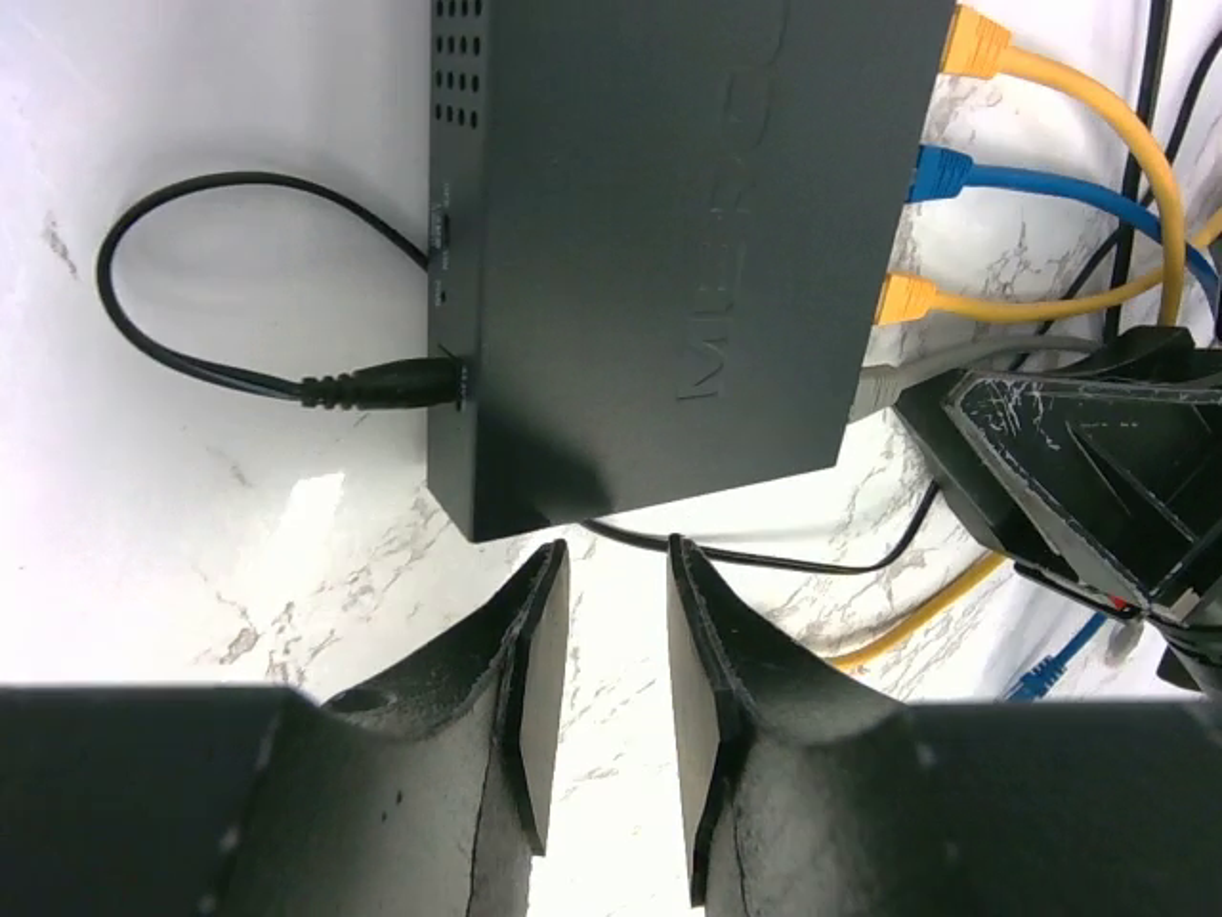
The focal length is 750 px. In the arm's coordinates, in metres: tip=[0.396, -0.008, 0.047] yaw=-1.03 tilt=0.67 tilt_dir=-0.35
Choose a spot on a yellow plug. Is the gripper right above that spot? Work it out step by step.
Yellow plug: at (978, 42)
Spot straight below the gripper: (588, 532)
Offset right in the image: about 0.107 m
Offset up in the image: about 0.092 m
Image right, in the arm's axes = (cos(yaw), sin(yaw)) = (cos(-1.03), sin(-1.03)) = (0.515, -0.857)
Image up, in the arm's axes = (-sin(yaw), cos(yaw)) = (0.857, 0.515)
Move = offset right * image right + offset up * image up = 0.107 * (0.515, -0.857) + 0.092 * (0.857, 0.515) = (0.134, -0.044) m
Goal = tip + move = (0.396, -0.008) + (0.134, -0.044) = (0.530, -0.052) m
Distance to move = sqrt(0.134^2 + (-0.044)^2) = 0.141 m
Lined up (within 0.02 m)? 0.141 >= 0.02, so no
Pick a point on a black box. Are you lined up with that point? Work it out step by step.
Black box: at (669, 180)
Spot straight below the gripper: (588, 532)
Offset right in the image: about 0.015 m
Offset up in the image: about 0.069 m
Image right, in the arm's axes = (cos(yaw), sin(yaw)) = (cos(-1.03), sin(-1.03)) = (0.515, -0.857)
Image up, in the arm's axes = (-sin(yaw), cos(yaw)) = (0.857, 0.515)
Move = offset right * image right + offset up * image up = 0.015 * (0.515, -0.857) + 0.069 * (0.857, 0.515) = (0.067, 0.023) m
Goal = tip + move = (0.396, -0.008) + (0.067, 0.023) = (0.463, 0.015) m
Distance to move = sqrt(0.067^2 + 0.023^2) = 0.071 m
Lined up (within 0.02 m)? 0.071 >= 0.02, so no
